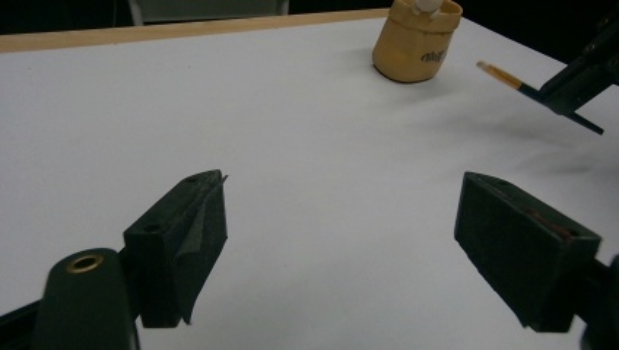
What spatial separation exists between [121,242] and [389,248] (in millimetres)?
161

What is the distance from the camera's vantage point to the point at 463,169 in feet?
0.895

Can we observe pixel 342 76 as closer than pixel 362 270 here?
No

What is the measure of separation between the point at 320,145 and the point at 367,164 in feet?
0.140

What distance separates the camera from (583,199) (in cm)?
26.7

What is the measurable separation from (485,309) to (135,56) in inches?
15.22

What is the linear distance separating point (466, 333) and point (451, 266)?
0.041 metres

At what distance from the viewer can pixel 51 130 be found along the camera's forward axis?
0.781ft

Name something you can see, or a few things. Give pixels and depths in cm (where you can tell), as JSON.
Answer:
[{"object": "cup", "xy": [416, 44], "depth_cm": 34.0}, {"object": "clamped brush", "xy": [510, 79]}]

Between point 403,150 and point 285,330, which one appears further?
point 403,150

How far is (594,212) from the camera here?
256 mm

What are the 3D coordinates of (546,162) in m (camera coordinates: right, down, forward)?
(0.224, -0.012, 0.298)

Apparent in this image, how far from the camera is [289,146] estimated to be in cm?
26.4

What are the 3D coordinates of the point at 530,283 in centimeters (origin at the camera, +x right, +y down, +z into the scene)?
(5.1, 2.5, 7.3)

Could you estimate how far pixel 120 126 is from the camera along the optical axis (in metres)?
0.253

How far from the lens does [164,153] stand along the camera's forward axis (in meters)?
0.238

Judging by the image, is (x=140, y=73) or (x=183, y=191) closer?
(x=183, y=191)

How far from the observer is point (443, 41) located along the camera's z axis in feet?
1.140
